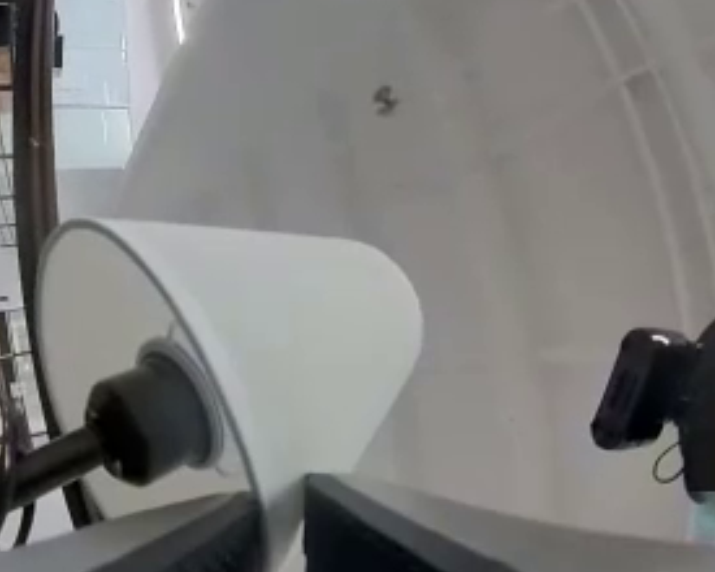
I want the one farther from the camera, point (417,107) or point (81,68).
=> Point (81,68).
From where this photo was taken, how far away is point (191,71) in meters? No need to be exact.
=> 2.7 meters.
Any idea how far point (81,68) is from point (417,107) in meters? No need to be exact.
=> 4.1 meters.
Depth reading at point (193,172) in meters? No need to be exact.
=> 4.3 meters.
